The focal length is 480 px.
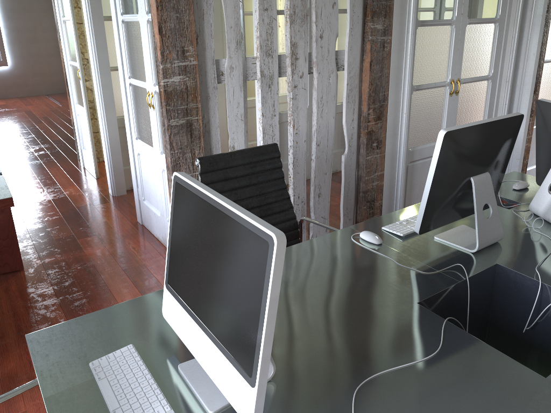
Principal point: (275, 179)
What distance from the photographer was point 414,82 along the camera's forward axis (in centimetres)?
317

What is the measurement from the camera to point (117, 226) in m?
3.87

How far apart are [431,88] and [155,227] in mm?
2237

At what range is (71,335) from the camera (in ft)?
4.50

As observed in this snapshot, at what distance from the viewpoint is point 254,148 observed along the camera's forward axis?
218cm

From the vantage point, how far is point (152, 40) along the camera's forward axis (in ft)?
9.64

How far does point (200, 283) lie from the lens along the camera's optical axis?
113 cm

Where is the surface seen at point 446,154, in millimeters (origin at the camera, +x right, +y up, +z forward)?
(590, 89, 1639)

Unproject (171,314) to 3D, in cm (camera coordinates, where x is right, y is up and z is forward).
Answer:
(-28, -36, 128)

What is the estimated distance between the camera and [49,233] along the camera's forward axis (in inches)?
148

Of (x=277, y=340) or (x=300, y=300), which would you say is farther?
(x=300, y=300)

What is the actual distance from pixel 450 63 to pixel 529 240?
1792mm

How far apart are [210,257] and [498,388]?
76 cm

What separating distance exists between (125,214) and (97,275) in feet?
3.39

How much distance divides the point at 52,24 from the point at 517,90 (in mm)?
9950

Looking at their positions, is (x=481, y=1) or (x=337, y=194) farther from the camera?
(x=337, y=194)

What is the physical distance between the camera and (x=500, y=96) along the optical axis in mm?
3724

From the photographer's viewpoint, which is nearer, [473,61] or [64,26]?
[473,61]

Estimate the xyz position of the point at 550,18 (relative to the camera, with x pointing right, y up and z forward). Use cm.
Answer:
(211, 124, 365)

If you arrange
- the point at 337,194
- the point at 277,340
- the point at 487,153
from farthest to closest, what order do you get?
the point at 337,194 → the point at 487,153 → the point at 277,340

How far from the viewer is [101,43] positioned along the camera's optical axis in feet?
13.4

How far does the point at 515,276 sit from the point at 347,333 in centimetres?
71

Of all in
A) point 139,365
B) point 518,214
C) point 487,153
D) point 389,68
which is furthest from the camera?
point 389,68
